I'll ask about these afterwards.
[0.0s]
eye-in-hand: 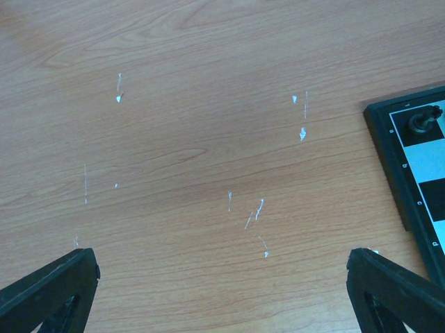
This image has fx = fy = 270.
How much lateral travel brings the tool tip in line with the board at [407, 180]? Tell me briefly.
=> The side-to-side move that centers the gripper on the board at [407, 180] is 15.1 cm right.
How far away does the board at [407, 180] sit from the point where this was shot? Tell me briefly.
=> The board at [407, 180] sits 22.0 cm from the camera.
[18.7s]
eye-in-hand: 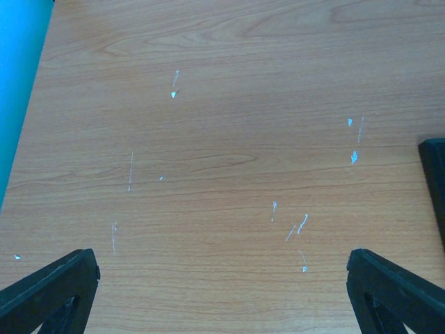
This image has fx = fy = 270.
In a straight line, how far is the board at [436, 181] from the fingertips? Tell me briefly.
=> From the end effector fingertips to the board at [436, 181] it is 23.8 cm.
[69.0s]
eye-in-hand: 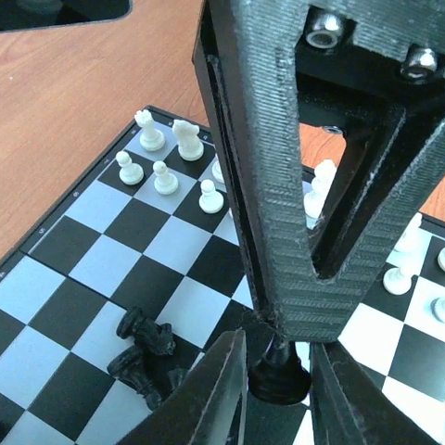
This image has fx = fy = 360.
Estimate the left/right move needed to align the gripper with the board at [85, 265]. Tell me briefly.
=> The off-center distance of the board at [85, 265] from the gripper centerline is 11.8 cm left.
